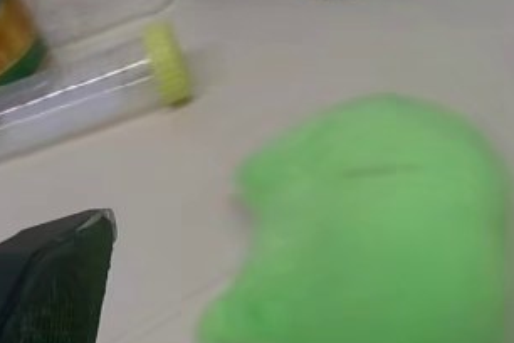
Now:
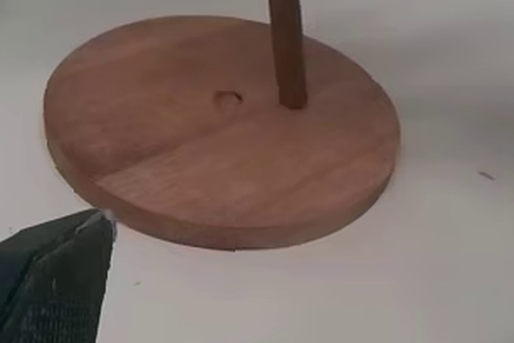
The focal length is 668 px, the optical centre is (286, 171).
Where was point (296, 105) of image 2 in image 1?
out of view
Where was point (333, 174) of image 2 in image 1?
out of view
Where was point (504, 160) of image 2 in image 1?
out of view
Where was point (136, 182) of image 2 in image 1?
out of view
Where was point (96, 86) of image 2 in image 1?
out of view
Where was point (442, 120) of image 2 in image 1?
out of view
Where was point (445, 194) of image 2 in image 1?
out of view
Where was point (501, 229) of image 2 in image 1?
out of view
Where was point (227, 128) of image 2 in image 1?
out of view
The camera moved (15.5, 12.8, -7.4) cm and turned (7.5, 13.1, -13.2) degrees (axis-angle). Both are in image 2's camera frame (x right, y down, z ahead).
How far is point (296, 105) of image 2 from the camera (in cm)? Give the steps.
In image 1: out of view, so can't triangulate
Depth by eye ≈ 26.7 cm
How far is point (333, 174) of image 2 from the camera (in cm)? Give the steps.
In image 1: out of view, so can't triangulate
Depth by eye ≈ 24.0 cm
